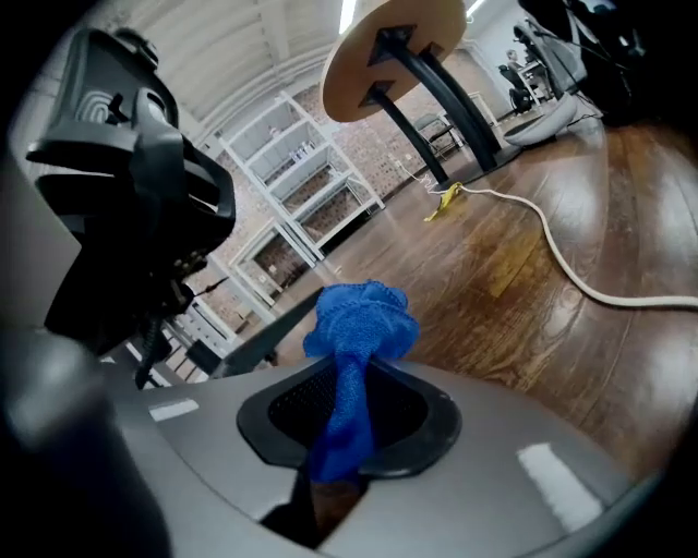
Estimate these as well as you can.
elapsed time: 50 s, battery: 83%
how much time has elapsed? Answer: 50 seconds have elapsed.
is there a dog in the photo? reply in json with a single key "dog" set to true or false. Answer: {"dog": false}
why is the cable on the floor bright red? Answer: the cable on the floor is actually white, not red.
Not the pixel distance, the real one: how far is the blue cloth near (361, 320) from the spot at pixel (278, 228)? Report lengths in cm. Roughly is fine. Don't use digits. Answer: one hundred ninety-seven centimetres
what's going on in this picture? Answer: a gripper is holding a bunched-up blue cloth in a room with a shiny wooden floor, white shelves, a round table and a brick wall.
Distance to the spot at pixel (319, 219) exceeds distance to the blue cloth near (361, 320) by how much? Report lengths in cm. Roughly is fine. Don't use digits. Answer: two hundred twenty-six centimetres
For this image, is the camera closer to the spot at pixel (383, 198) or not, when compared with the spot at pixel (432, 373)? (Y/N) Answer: N
